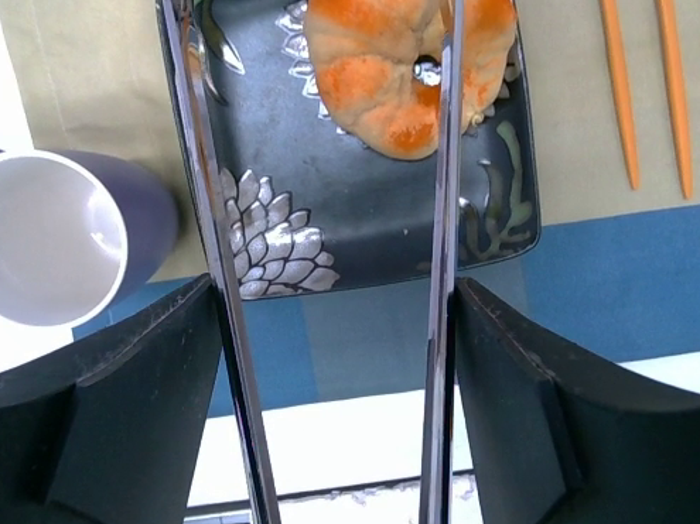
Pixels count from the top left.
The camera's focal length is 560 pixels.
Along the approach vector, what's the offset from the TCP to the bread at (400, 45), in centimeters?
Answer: 15.9 cm
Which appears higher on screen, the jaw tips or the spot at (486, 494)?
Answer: the jaw tips
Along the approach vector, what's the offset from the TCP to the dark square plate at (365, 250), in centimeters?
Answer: 11.3 cm
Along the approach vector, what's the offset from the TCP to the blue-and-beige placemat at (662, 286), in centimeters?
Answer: 10.5 cm
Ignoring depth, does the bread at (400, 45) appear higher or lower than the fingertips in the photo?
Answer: higher
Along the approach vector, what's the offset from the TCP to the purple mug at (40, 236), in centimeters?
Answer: 9.5 cm
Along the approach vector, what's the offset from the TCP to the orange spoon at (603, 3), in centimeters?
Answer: 21.5 cm
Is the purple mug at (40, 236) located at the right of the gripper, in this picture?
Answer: no
